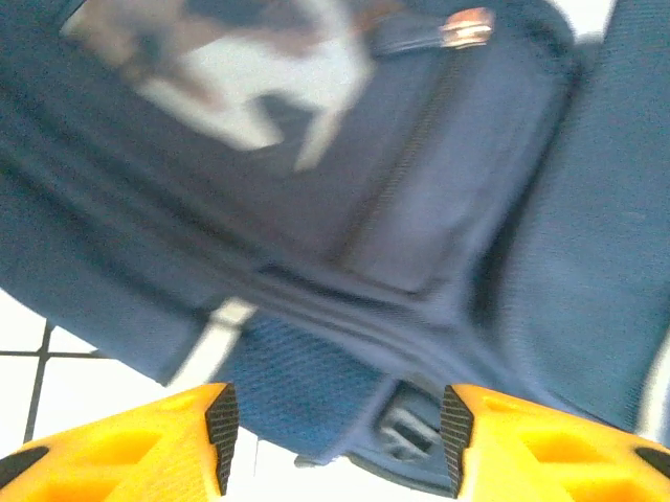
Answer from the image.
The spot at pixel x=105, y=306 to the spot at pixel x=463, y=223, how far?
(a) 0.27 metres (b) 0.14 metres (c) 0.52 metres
b
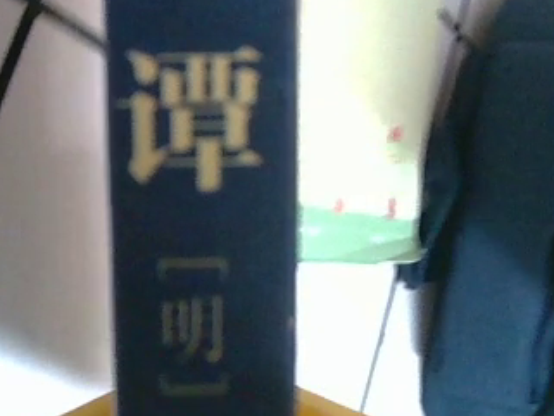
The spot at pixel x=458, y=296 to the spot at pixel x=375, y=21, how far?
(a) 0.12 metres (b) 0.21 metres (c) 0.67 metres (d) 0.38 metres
a
